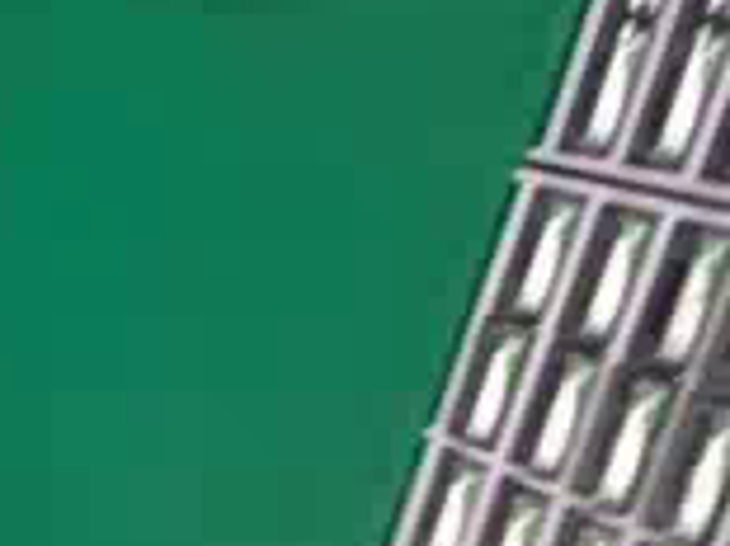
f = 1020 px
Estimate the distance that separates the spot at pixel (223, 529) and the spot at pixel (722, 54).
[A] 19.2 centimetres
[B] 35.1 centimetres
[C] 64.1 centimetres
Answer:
[B]
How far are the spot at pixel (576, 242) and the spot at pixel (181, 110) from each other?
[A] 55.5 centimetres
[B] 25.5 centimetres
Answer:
[B]
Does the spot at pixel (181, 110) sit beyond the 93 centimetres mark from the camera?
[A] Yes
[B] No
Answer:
[B]
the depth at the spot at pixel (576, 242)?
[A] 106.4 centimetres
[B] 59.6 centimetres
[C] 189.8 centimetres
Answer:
[B]
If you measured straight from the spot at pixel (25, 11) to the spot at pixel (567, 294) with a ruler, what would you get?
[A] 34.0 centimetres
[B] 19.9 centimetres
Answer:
[A]
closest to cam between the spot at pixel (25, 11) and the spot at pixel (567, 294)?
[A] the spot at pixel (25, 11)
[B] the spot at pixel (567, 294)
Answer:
[A]
